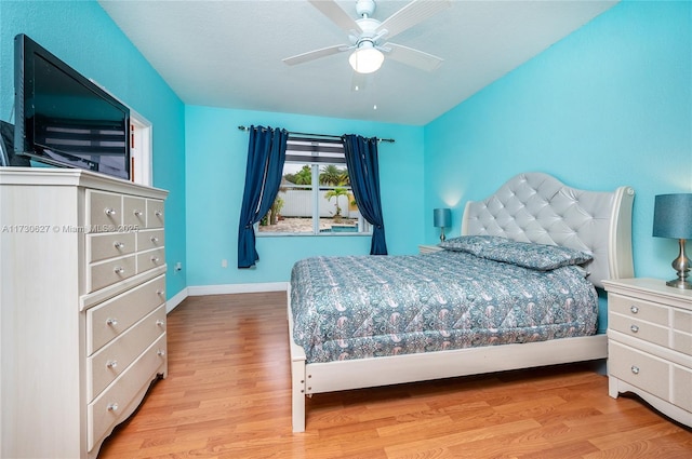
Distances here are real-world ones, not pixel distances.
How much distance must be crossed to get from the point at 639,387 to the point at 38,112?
323 centimetres

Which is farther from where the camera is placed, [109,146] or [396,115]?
[396,115]

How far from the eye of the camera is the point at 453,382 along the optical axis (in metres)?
1.85

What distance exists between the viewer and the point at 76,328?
1069 mm

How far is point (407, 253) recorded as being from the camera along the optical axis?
15.3 feet

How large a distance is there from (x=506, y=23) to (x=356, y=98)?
1.79m

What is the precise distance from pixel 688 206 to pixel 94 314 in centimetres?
282

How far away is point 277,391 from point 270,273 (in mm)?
2554

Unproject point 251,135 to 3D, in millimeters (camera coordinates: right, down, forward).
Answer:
(-1318, -1311, 3949)

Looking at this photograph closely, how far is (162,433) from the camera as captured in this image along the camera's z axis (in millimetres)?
1396

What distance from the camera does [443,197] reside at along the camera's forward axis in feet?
13.6

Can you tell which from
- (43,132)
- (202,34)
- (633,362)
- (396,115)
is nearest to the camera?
(43,132)

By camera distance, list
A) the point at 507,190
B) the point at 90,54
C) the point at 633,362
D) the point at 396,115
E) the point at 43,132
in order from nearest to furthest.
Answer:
1. the point at 43,132
2. the point at 633,362
3. the point at 90,54
4. the point at 507,190
5. the point at 396,115

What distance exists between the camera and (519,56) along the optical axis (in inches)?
105

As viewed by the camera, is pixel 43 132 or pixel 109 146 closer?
pixel 43 132

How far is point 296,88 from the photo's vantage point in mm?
3305

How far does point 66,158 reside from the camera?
135 centimetres

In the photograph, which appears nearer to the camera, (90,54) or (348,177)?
(90,54)

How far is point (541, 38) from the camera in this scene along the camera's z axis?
2.39m

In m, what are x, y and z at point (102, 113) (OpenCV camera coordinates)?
(-1.36, -0.65, 1.59)

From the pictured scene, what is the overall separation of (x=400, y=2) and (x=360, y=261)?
1979 mm

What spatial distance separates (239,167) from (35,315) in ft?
10.7

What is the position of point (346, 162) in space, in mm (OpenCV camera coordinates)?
(8, -1022, 4320)
